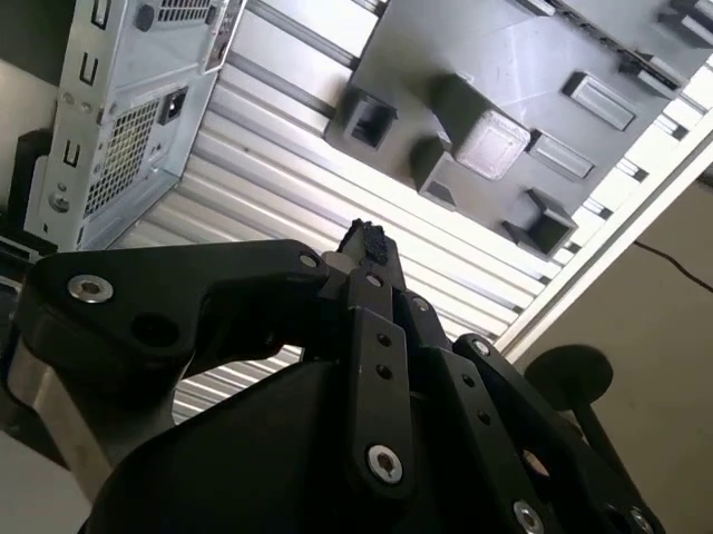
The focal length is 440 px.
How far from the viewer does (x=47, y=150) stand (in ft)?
0.62

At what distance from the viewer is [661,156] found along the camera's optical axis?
1.155 feet

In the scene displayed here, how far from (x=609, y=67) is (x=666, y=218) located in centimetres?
121.4

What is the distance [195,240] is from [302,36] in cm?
19.8

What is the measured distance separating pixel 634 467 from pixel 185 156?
7.502ft

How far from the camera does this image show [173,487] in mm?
53

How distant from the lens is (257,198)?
377 mm

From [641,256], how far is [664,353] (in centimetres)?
46.7

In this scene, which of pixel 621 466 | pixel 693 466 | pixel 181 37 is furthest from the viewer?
pixel 693 466

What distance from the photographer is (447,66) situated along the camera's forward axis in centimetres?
31.5

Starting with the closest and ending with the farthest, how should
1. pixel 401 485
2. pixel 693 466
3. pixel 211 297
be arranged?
pixel 401 485 < pixel 211 297 < pixel 693 466

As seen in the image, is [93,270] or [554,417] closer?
[93,270]

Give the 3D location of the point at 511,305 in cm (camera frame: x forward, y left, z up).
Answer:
(43.6, -15.5, -3.9)

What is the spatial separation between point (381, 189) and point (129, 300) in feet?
1.03

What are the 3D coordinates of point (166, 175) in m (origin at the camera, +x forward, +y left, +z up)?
(0.349, 0.150, 0.072)

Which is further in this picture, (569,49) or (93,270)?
(569,49)

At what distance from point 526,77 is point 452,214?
0.392 feet

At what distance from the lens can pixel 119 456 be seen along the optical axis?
61 mm

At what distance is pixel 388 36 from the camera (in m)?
0.31

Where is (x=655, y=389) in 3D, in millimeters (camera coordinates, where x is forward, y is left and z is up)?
(1671, -1151, -475)

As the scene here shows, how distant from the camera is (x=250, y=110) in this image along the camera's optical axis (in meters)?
0.34

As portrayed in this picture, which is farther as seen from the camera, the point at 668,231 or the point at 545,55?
the point at 668,231

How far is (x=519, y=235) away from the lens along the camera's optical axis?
14.16 inches
